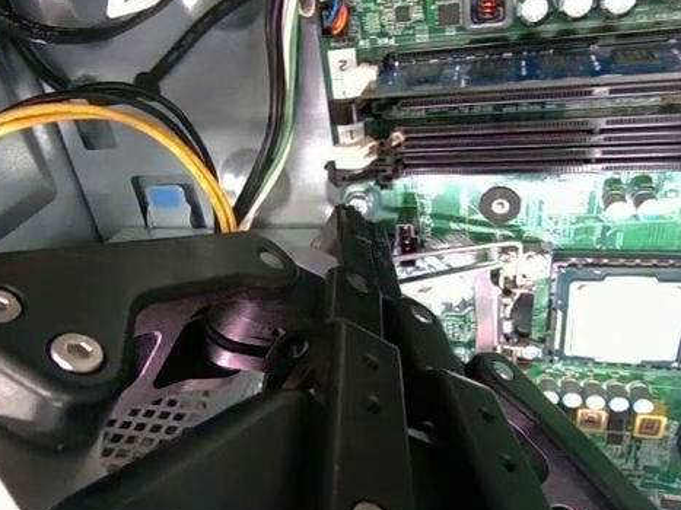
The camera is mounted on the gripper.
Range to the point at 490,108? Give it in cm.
16.5 centimeters
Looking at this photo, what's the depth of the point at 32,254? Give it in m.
0.082 meters
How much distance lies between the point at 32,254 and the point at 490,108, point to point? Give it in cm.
12.6 centimeters
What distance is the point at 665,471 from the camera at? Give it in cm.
22.0 centimeters
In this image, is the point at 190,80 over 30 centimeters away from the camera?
no
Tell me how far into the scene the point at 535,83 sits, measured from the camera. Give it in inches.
5.0 inches
